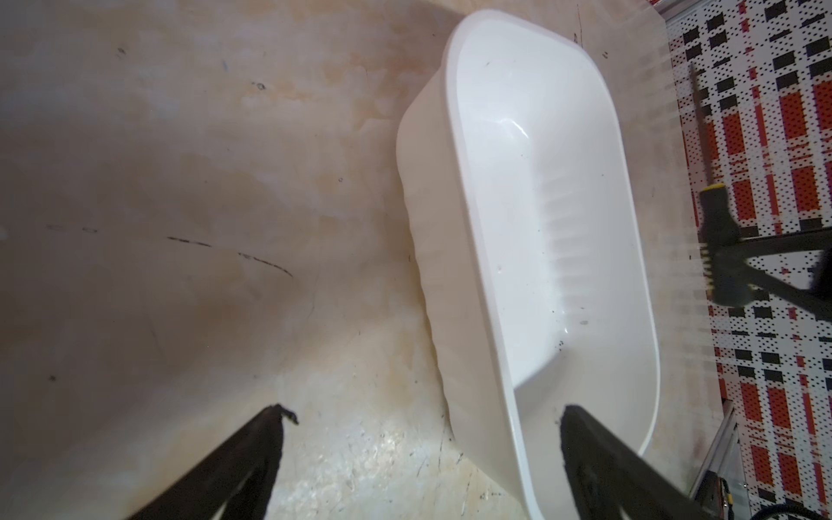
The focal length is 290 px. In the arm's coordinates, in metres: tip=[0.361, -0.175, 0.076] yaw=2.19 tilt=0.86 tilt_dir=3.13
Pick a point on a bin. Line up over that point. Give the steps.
Bin: pixel (540, 180)
Spot straight below the gripper: (349, 386)
Error right in the picture ~ 0.149 m
Error up in the picture ~ 0.132 m
Picture right, in the arm's axes = (cos(yaw), sin(yaw)) = (cos(2.19), sin(2.19)) = (-0.580, 0.814)
Picture up, in the arm's axes = (-sin(yaw), cos(yaw)) = (-0.814, -0.580)
Move = error right * picture right + error up * picture up = 0.149 * (-0.580, 0.814) + 0.132 * (-0.814, -0.580) = (-0.194, 0.045) m
Goal = tip + move = (0.361, -0.175) + (-0.194, 0.045) = (0.167, -0.130) m
Length of the move = sqrt((-0.194)**2 + 0.045**2) = 0.199 m
Lined up before the move (within 0.02 m)? 0.199 >= 0.02, so no
